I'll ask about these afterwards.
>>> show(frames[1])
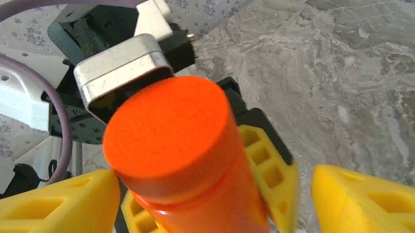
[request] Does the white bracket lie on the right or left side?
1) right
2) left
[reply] 2)
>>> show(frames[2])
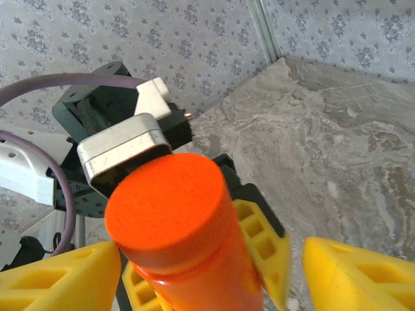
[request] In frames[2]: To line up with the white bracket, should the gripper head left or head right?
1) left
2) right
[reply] 1)
